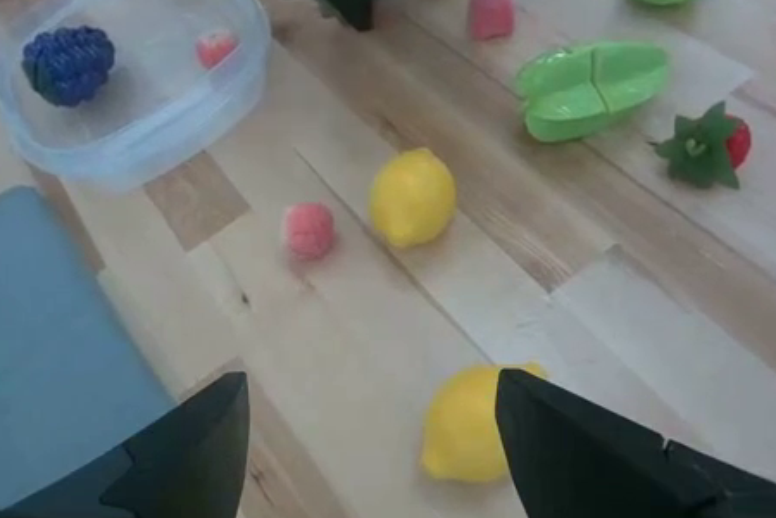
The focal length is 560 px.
**Question:** If a strip of tape covers one side edge of the picture far enough to hide the dark blue berry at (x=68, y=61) but not the green pod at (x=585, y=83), which edge is it on: left or right?
**Answer:** Left.

**Question:** If you trim the photo inward from its right edge, which gets cut off first, the dark blue berry or the green pod?
**Answer:** The green pod.

